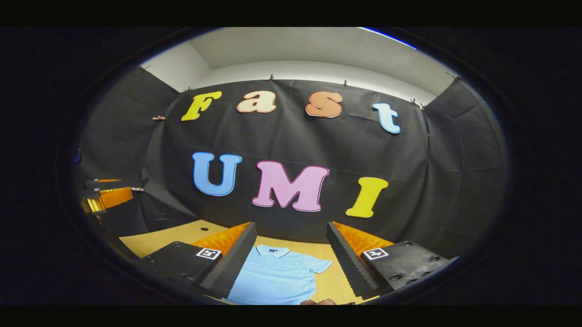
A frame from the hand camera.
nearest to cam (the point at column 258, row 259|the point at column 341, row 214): The point at column 258, row 259
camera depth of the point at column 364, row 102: 62 centimetres
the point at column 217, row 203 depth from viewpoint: 73 centimetres
